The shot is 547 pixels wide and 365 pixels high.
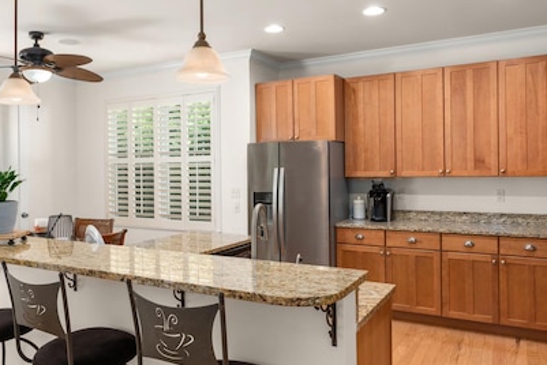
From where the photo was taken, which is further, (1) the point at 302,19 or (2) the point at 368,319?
(1) the point at 302,19

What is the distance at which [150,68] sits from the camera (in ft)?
17.9

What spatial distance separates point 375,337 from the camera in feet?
6.36

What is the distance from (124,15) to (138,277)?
2.70m

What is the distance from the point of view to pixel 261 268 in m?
1.77

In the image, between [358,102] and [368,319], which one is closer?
[368,319]

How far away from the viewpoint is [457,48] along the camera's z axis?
179 inches

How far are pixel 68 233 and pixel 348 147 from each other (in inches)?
118

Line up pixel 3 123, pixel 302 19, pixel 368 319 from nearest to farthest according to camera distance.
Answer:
pixel 368 319 → pixel 302 19 → pixel 3 123

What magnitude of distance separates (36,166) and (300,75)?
3420mm

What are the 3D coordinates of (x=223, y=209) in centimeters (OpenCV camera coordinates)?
(-56, 29, 511)

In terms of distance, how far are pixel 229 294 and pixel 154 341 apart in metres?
0.29

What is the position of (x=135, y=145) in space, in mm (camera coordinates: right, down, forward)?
(-1720, -470, 5681)

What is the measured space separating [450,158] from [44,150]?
4697mm

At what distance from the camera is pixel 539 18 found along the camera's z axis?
3.93m

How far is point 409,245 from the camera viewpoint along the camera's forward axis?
428 centimetres

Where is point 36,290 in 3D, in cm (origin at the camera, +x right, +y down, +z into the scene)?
(-91, 41, 175)

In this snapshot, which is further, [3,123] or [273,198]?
[3,123]

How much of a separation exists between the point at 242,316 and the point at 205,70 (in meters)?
1.07

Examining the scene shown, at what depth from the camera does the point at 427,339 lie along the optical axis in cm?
399

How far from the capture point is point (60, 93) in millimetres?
5870

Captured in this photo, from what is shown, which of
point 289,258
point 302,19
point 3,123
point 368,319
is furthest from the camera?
point 3,123

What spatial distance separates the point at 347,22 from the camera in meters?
3.92
